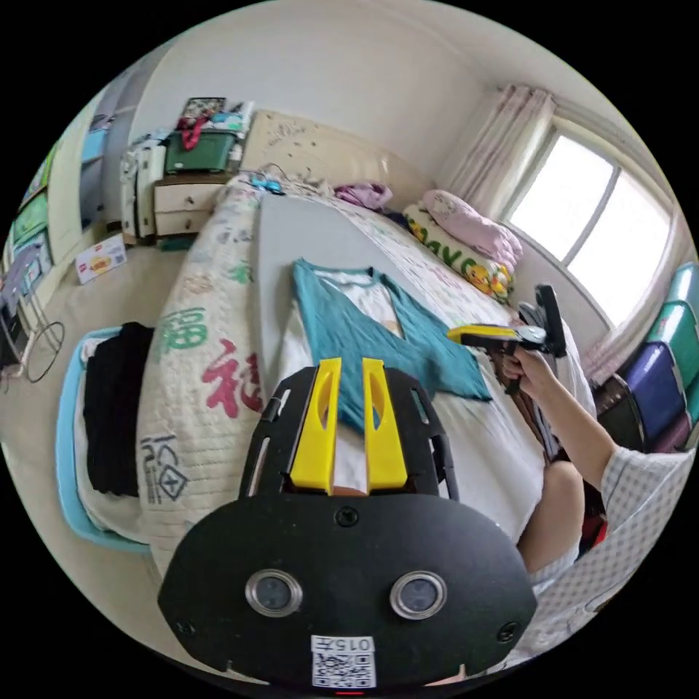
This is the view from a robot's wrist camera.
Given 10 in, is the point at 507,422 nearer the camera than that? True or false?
false
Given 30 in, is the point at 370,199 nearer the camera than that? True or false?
false
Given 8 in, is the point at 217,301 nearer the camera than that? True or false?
false
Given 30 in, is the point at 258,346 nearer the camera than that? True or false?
true
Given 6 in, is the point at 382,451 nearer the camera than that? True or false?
true
